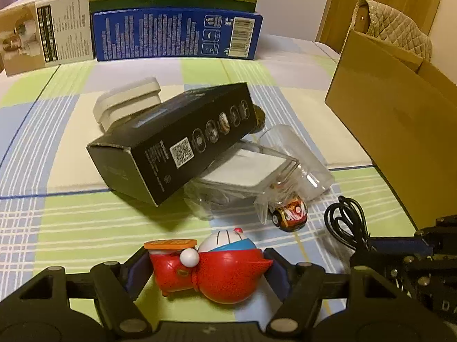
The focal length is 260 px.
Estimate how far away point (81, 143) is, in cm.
24.8
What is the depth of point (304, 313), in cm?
6.6
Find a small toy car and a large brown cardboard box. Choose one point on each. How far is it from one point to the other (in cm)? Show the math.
Small toy car: at (289, 217), depth ≈ 20.4 cm
Large brown cardboard box: at (427, 138), depth ≈ 19.0 cm
Gap across the image ≈ 17.5 cm
Depth gap = 20.4 - 19.0 = 1.4 cm
Total distance = √(gap across the image² + depth gap²) = √(17.5² + 1.4²) = 17.6 cm
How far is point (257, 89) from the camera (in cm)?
35.4
